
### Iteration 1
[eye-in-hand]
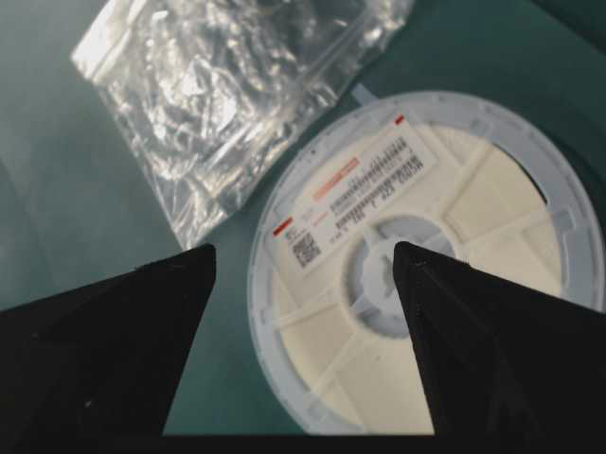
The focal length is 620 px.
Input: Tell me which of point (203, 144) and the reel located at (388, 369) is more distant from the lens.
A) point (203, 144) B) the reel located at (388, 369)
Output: A)
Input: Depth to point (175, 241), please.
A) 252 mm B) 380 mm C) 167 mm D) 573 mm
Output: B)
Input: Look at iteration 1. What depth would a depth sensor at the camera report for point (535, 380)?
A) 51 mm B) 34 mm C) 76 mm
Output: C)
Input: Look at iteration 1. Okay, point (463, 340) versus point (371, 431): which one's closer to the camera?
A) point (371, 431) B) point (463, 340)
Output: B)

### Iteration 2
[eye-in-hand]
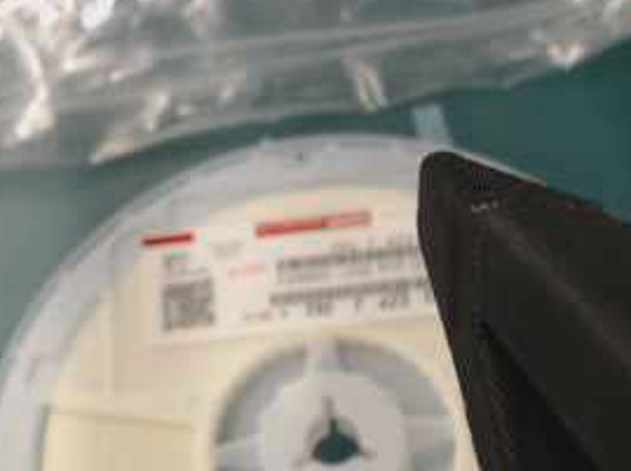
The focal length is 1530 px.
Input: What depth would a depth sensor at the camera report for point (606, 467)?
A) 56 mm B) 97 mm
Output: B)
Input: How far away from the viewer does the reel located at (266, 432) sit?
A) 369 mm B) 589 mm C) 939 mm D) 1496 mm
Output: A)
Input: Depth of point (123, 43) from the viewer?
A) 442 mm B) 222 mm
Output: A)
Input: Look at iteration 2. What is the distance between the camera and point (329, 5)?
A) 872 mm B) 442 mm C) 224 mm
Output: B)
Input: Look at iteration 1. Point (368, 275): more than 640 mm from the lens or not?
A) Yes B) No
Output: B)
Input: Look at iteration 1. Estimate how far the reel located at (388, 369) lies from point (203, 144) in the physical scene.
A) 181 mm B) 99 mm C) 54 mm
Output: A)
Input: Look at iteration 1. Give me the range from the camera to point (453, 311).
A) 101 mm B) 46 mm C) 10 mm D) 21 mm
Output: A)
